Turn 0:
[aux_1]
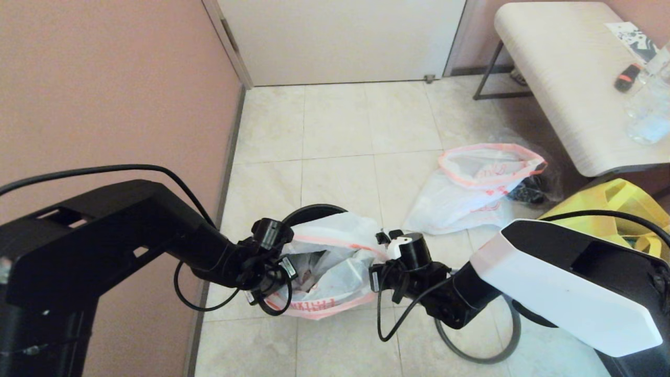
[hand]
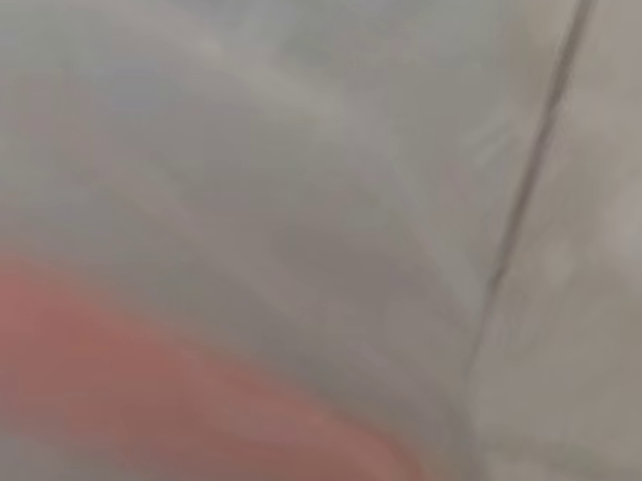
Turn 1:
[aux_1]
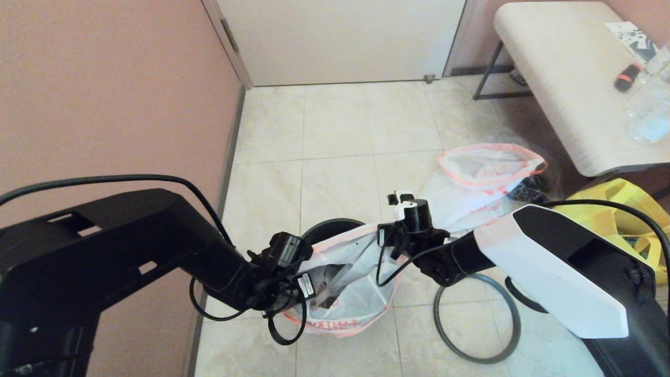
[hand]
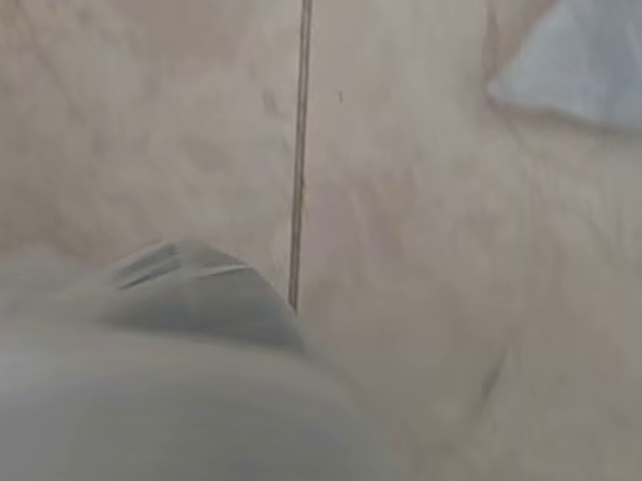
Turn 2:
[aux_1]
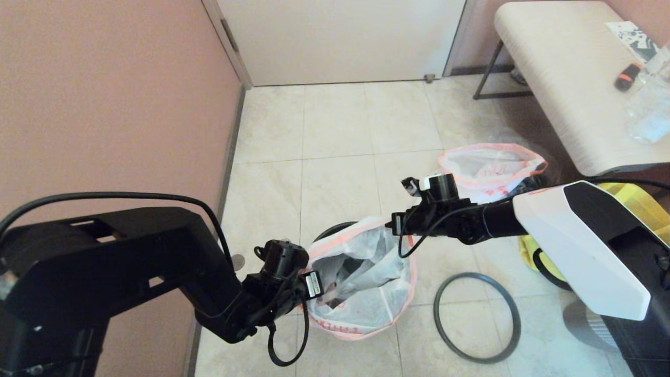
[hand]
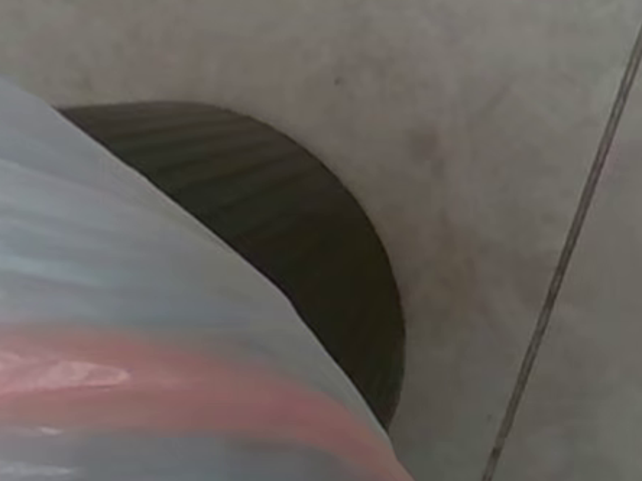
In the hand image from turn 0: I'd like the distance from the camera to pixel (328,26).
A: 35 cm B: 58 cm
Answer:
A
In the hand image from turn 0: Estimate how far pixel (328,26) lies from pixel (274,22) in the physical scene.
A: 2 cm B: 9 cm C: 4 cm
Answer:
A
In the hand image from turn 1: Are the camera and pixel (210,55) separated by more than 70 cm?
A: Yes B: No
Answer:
B
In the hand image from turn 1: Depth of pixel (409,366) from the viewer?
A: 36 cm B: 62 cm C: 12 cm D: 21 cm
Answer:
A
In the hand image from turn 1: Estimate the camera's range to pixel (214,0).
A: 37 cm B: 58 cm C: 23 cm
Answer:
A
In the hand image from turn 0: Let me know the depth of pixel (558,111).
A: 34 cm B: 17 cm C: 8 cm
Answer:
A
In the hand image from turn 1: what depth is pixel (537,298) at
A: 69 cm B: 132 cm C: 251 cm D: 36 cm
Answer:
D
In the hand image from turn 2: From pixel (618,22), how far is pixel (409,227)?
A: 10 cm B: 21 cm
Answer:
A
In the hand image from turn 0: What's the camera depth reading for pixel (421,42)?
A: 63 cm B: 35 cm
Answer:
B
